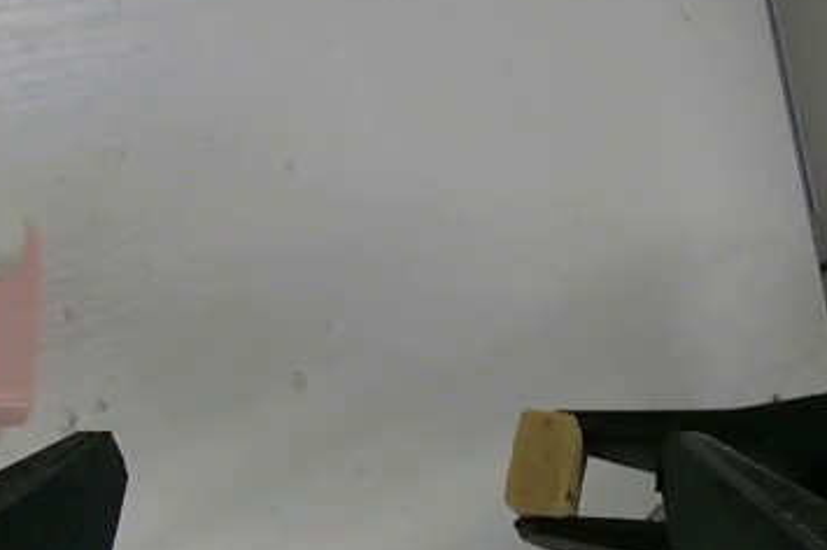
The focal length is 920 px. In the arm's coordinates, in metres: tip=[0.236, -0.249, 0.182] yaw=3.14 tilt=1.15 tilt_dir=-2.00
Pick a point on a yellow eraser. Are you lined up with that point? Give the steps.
Yellow eraser: at (546, 471)
Spot straight below the gripper: (18, 447)
Offset right in the image: about 0.058 m
Offset up in the image: about -0.006 m
Image right, in the arm's axes = (cos(yaw), sin(yaw)) = (cos(3.14), sin(3.14)) = (-1.000, 0.002)
Image up, in the arm's axes = (-sin(yaw), cos(yaw)) = (-0.002, -1.000)
Move = offset right * image right + offset up * image up = 0.058 * (-1.000, 0.002) + (-0.006) * (-0.002, -1.000) = (-0.058, 0.006) m
New position = tip + move = (0.236, -0.249) + (-0.058, 0.006) = (0.178, -0.243) m
Distance to move = sqrt((-0.058)^2 + 0.006^2) = 0.058 m
Lined up (within 0.02 m)? 0.058 >= 0.02, so no
